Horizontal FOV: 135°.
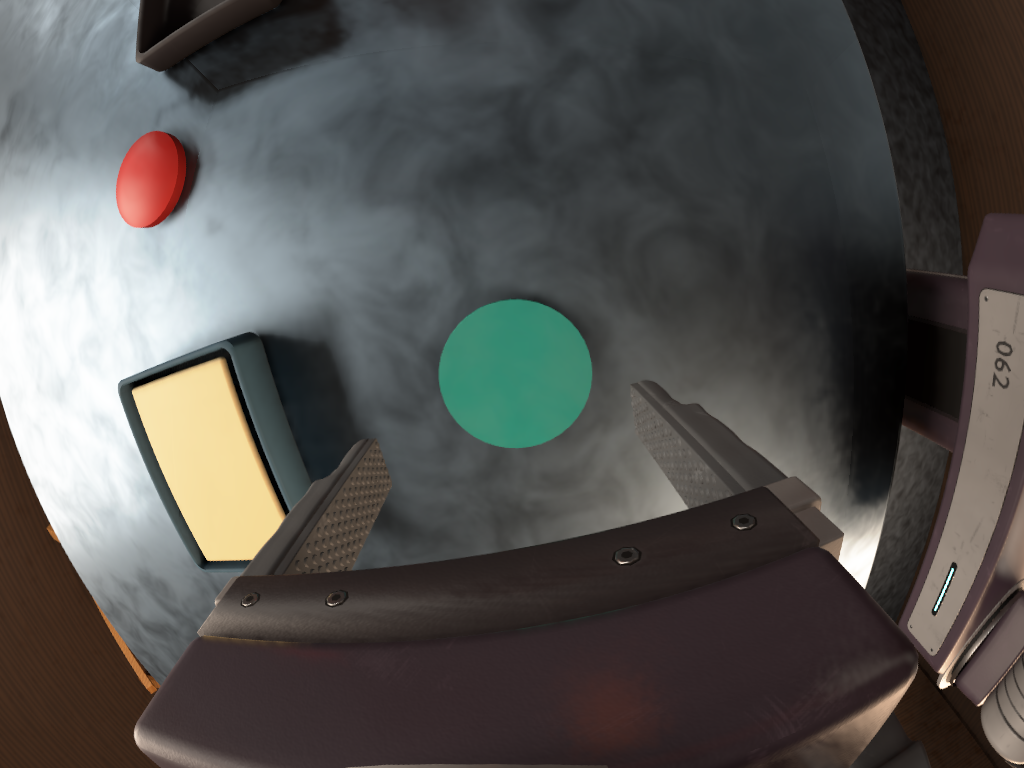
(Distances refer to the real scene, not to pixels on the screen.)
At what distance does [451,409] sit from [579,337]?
9.6cm

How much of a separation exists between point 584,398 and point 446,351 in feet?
0.31

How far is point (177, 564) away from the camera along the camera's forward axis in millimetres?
339

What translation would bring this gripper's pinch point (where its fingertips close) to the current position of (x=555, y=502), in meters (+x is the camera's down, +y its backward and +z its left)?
(0.065, -0.129, -0.035)

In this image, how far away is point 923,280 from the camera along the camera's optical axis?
414 mm

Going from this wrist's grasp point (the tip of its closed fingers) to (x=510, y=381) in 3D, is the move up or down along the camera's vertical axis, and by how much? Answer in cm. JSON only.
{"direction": "up", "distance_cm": 2.4}

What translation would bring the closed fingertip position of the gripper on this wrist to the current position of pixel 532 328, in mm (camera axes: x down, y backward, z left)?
(-58, -88, -15)

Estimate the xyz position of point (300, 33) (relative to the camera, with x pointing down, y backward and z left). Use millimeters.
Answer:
(-253, -216, 153)

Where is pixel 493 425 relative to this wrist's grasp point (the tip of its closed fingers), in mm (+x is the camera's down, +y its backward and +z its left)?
(5, -106, 10)

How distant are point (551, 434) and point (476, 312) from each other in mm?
96

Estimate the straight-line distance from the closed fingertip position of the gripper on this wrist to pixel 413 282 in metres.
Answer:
0.14

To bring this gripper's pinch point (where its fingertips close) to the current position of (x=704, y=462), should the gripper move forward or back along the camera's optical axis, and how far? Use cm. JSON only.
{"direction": "back", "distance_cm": 7.9}

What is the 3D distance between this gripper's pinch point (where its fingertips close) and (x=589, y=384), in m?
0.11

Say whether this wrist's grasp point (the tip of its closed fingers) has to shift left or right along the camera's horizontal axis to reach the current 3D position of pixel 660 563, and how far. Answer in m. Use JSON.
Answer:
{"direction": "right", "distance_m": 0.025}

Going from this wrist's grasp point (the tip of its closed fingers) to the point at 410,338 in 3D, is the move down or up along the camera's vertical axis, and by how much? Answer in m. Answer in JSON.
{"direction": "up", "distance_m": 0.053}

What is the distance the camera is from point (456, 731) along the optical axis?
0.125 ft

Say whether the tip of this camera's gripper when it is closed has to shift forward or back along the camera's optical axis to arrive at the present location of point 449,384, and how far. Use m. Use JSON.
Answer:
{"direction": "forward", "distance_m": 0.098}

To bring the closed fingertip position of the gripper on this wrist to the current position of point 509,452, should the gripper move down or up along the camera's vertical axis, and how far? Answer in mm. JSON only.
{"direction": "down", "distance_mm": 25}

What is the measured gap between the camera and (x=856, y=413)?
0.30 m

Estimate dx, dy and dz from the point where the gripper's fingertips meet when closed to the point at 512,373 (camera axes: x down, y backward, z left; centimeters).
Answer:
(-3.0, -9.6, -0.3)
